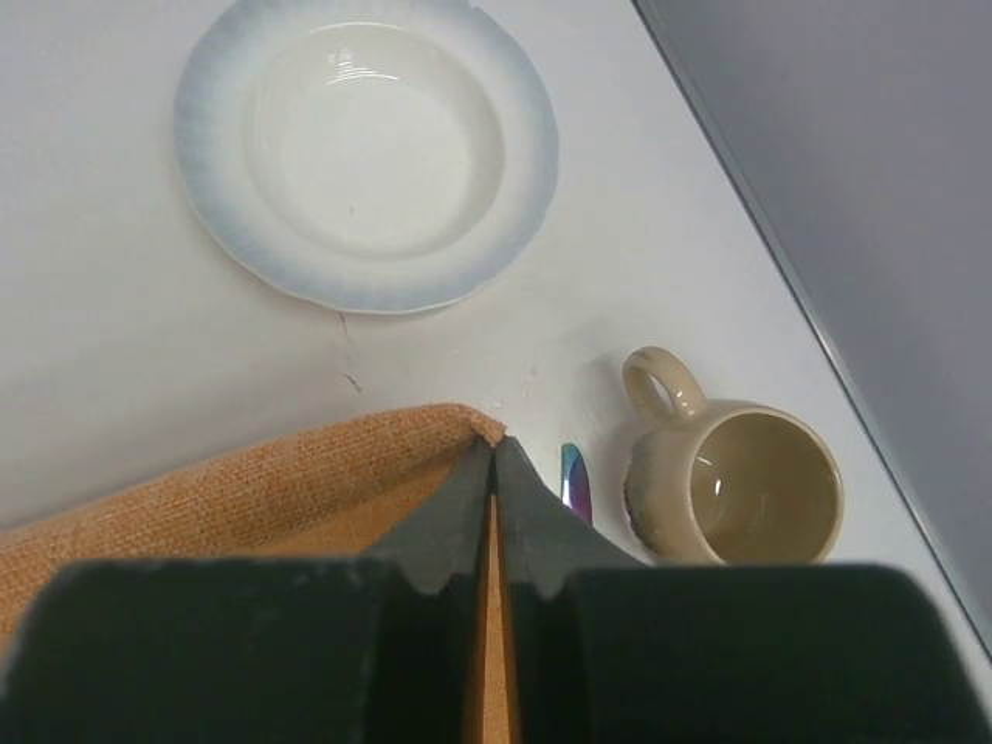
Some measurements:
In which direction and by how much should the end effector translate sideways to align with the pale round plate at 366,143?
Left: 3.0 inches.
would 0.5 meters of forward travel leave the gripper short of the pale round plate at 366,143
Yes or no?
No.
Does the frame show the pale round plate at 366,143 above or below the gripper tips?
Above.
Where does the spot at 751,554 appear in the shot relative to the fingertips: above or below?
Below.
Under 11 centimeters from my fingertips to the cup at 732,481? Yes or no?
No.
